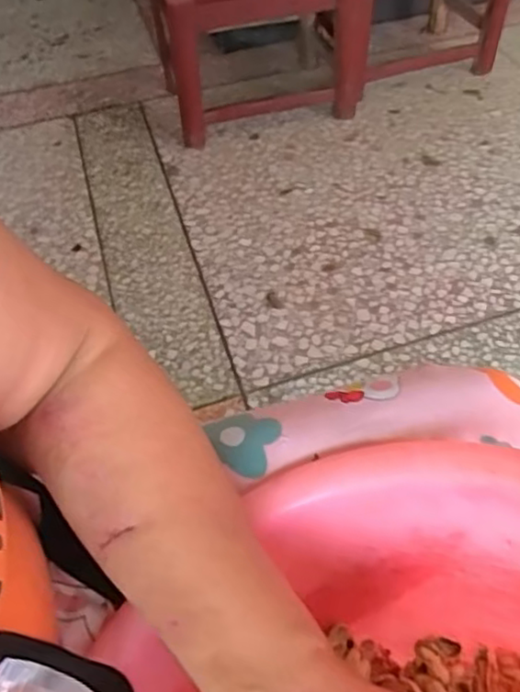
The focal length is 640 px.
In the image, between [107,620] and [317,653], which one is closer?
[317,653]

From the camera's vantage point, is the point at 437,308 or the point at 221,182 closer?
the point at 437,308

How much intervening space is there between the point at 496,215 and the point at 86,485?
3.409 feet

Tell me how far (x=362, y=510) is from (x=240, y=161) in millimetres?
1073

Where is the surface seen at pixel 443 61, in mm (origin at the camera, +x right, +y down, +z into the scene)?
(462, -716, 1523)

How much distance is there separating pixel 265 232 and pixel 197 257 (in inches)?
5.39

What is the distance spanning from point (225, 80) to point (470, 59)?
0.620 metres

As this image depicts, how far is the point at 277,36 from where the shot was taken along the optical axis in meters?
1.530

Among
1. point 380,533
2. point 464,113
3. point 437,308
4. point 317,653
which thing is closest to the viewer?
point 317,653

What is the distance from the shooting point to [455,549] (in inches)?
14.68

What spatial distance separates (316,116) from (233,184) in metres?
0.304

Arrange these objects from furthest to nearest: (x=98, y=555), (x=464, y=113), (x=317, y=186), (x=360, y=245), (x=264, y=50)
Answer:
(x=264, y=50) > (x=464, y=113) > (x=317, y=186) > (x=360, y=245) > (x=98, y=555)

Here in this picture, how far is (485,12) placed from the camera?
5.005ft

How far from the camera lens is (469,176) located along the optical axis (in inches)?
49.39

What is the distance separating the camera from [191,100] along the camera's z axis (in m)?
1.278

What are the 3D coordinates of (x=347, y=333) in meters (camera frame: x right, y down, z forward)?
(0.140, -0.023, 1.009)

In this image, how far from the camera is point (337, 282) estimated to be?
107.3cm

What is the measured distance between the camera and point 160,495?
32.7 cm

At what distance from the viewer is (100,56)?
161.9 centimetres

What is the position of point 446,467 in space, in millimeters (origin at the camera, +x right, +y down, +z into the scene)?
(98, 62, 339)

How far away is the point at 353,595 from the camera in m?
0.413

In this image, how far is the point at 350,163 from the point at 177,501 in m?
1.106

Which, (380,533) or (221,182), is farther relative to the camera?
(221,182)
